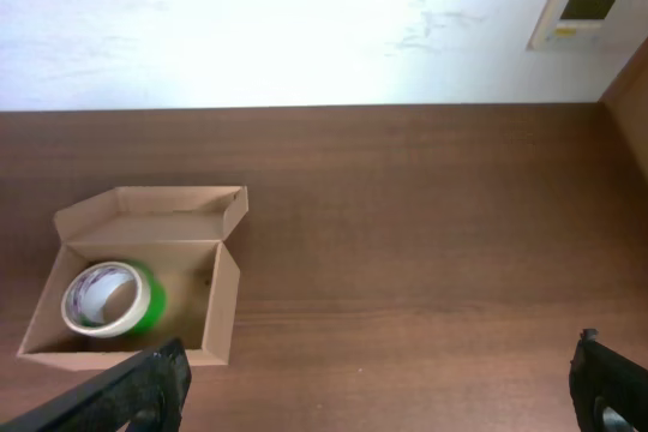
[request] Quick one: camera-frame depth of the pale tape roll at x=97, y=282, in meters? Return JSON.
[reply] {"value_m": 0.505}
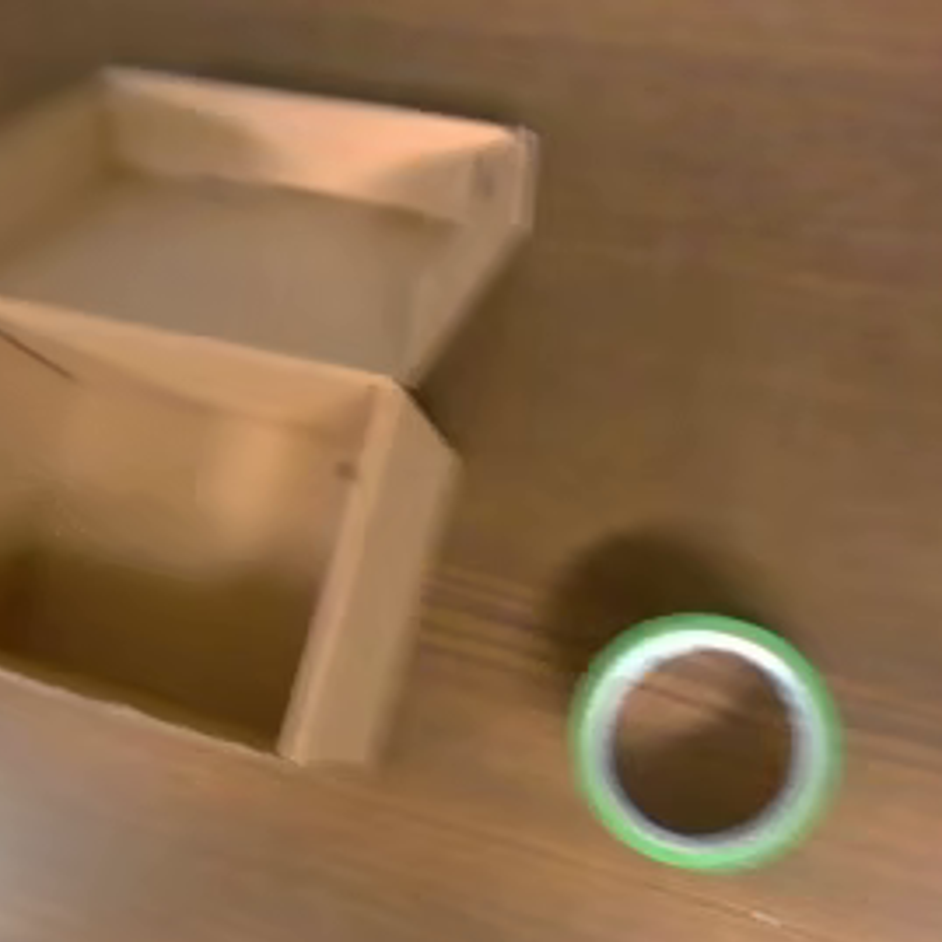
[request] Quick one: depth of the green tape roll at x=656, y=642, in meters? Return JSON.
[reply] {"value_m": 0.406}
